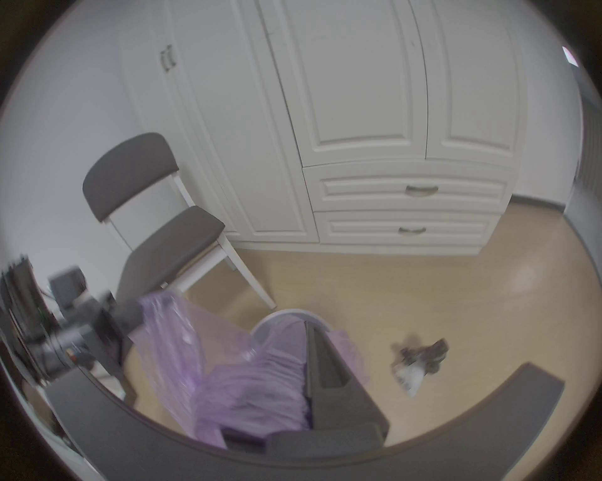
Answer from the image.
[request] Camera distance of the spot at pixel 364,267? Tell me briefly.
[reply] About 70.0 centimeters from the camera.
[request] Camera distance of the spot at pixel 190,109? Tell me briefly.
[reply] About 43.9 centimeters from the camera.
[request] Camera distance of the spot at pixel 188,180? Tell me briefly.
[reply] About 69.9 centimeters from the camera.
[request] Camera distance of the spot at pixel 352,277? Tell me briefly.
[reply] About 67.9 centimeters from the camera.
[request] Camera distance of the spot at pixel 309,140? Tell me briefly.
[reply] About 45.9 centimeters from the camera.
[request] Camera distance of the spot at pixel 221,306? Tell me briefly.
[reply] About 72.0 centimeters from the camera.
